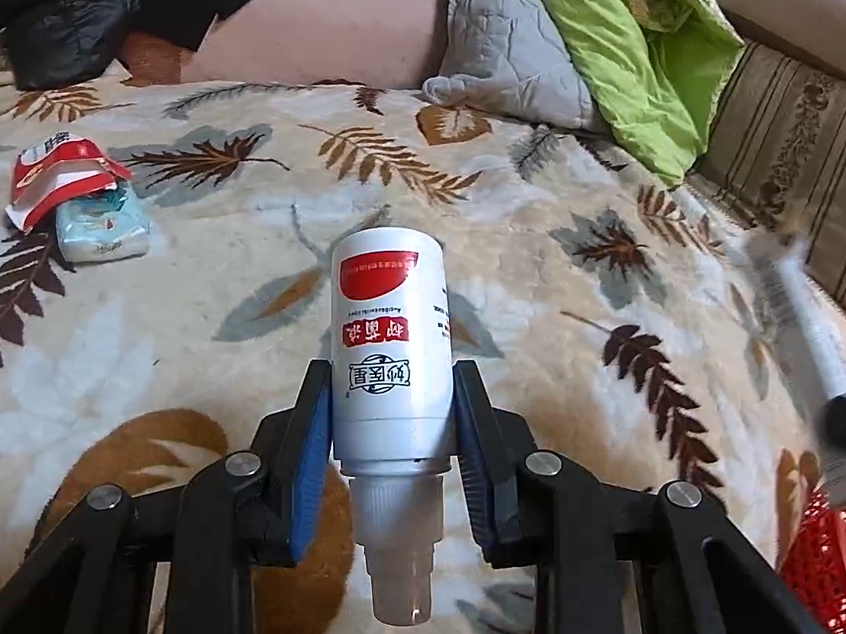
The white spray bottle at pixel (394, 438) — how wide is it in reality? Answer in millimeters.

27 mm, roughly.

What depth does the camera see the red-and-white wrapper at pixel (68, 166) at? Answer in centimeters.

The camera is 23.8 cm from the red-and-white wrapper at pixel (68, 166).

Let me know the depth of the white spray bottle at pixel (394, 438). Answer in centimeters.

9.4 cm from the camera.

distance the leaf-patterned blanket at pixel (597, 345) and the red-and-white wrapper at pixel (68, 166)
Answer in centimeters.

I get 35.4 cm.

